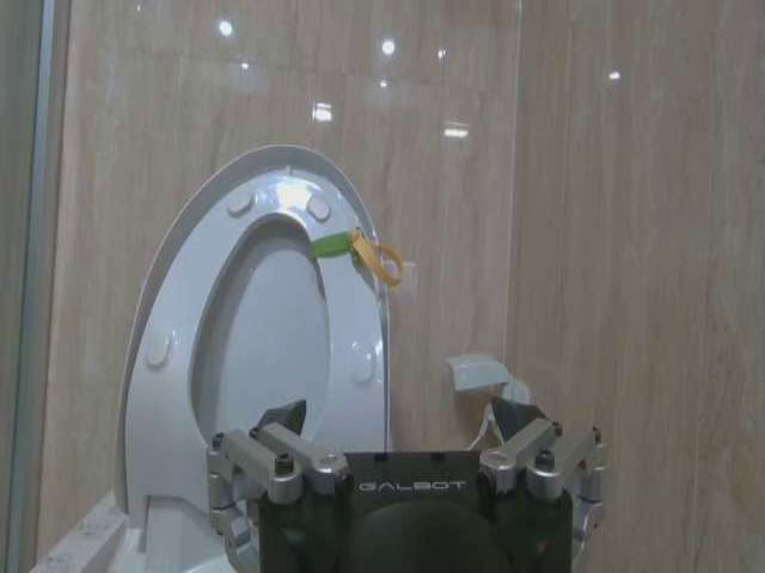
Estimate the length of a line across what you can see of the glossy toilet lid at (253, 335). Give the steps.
Actual size ≈ 37.1 cm
Edge pixels: (132, 335), (386, 335)
Size in the image = 386 − 132 = 254 px
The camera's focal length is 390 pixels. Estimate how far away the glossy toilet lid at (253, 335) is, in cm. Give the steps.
Distance = focal length × actual size ÷ size in the image = 390 × 37.1 ÷ 254 = 57.0 cm
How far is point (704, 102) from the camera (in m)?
0.410
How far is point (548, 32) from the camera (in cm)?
83.2
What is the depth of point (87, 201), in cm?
88.6
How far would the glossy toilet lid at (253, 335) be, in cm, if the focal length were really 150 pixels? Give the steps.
Distance = focal length × actual size ÷ size in the image = 150 × 37.1 ÷ 254 = 21.9 cm
